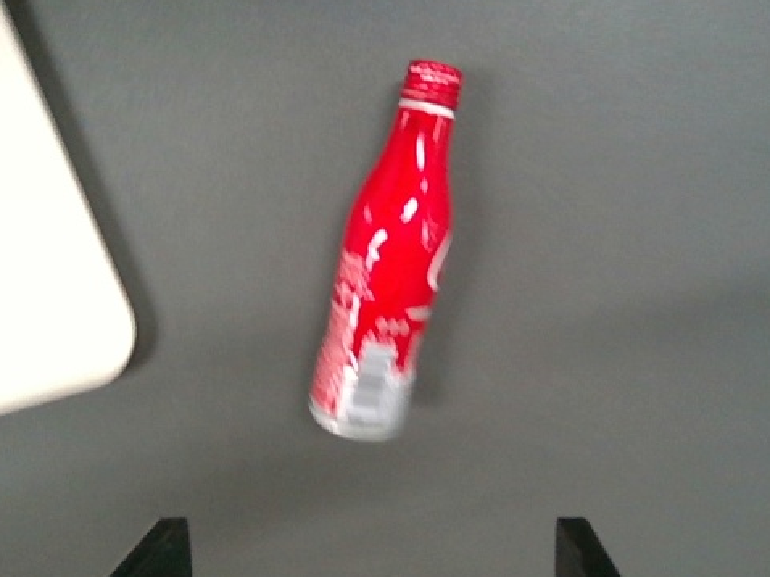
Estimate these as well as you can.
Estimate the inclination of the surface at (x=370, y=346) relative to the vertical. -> 84°
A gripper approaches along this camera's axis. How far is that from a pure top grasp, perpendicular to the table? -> 12°
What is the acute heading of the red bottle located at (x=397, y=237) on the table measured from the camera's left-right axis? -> 78°
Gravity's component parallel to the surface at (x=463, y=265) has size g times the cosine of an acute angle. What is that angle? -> 90°
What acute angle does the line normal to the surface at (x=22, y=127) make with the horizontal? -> 88°
